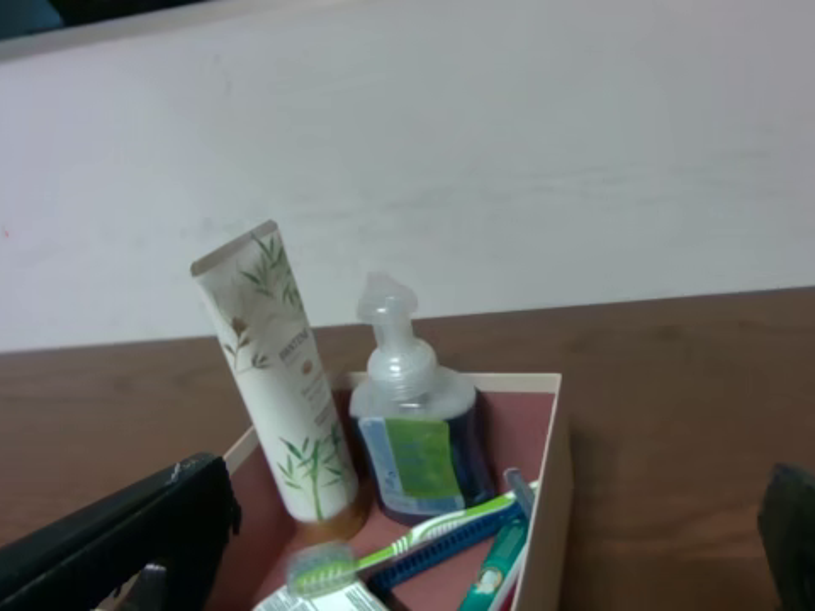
What does the tube located at x=277, y=386 measure across? Round it.
Roughly 2 inches.

Looking at this photo, what's the depth of the bottle located at x=408, y=438? Round it.
Estimated at 13 inches.

What's the as-the-crow-flies distance from the toothbrush located at x=396, y=552 to the tube located at x=277, y=386? Round it.
That's roughly 5 inches.

Depth to the toothbrush located at x=396, y=552, please. Round it.
It's about 12 inches away.

